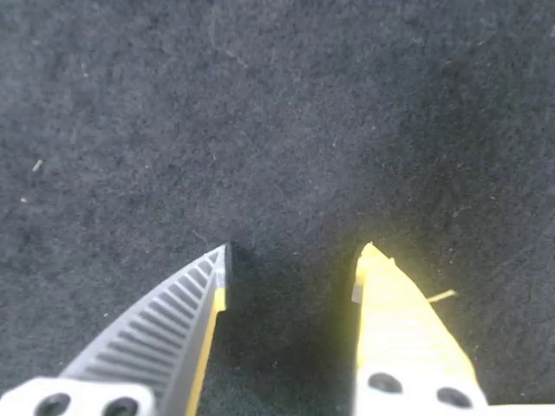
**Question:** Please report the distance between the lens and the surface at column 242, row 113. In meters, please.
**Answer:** 0.117

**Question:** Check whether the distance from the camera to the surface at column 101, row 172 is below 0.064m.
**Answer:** No.

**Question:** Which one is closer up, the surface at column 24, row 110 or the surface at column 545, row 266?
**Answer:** surface at column 24, row 110

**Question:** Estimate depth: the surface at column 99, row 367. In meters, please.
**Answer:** 0.073

